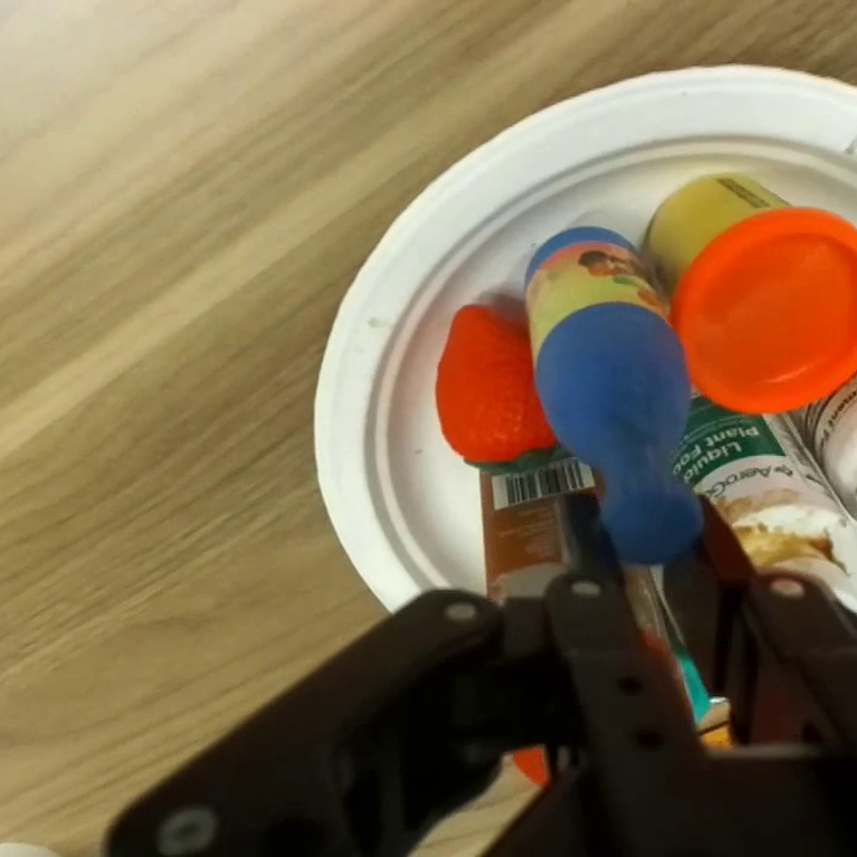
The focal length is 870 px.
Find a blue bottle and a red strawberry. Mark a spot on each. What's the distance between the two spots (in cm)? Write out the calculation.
Blue bottle: pixel (612, 369), depth ≈ 17.5 cm
Red strawberry: pixel (488, 387), depth ≈ 24.2 cm
Offset in the image plane ≈ 2.4 cm
Depth offset = 24.2 − 17.5 = 6.7 cm
Straight-line distance = √(offset in the image plane² + depth offset²) = √(2.4² + 6.7²) = 7.1 cm
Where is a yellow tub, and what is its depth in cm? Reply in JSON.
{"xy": [774, 308], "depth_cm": 20.6}
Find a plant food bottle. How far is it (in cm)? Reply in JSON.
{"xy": [745, 457], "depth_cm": 22.8}
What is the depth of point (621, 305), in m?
0.190
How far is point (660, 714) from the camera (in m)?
0.093
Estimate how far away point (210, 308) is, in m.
0.260
